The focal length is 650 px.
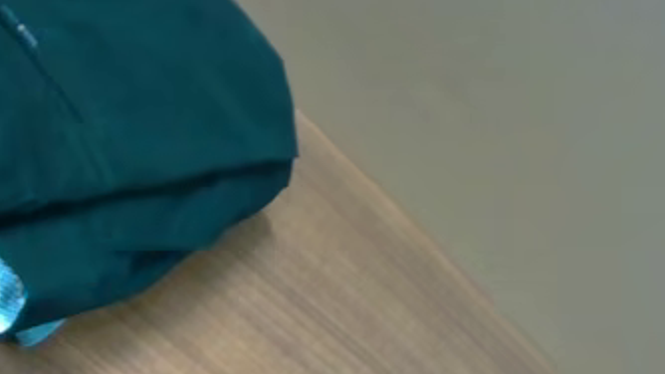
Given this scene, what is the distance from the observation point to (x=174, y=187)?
30.6 cm

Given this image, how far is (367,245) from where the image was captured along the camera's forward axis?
1.788 feet

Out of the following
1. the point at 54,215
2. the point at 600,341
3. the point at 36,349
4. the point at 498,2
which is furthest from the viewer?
the point at 600,341

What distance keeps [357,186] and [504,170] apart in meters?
0.139

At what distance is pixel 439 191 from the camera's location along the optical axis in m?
0.628

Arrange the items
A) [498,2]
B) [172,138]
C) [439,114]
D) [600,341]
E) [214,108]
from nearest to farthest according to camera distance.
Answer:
[172,138] → [214,108] → [498,2] → [439,114] → [600,341]

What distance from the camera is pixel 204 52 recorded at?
1.214 ft

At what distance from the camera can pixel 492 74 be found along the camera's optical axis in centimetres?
56.8

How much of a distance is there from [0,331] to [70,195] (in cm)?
5.7

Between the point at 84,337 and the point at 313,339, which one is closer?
the point at 84,337

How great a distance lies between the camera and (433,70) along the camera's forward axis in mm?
579

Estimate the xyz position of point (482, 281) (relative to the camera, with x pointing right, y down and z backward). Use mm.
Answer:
(156, 98, -658)

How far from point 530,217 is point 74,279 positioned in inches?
18.43

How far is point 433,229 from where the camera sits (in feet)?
2.120

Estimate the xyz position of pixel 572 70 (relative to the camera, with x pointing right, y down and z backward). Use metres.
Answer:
(0.206, -0.100, -0.550)

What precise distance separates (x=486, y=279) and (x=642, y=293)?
0.154 m

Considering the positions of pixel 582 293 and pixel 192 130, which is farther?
pixel 582 293

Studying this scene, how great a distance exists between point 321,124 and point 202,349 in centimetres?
32.2

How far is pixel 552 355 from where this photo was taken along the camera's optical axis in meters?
0.675

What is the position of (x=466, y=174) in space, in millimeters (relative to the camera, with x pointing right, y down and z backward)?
(129, -12, -613)

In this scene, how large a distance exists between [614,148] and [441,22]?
191mm

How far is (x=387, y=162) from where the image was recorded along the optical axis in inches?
24.70

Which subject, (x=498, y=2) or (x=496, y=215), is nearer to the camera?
(x=498, y=2)
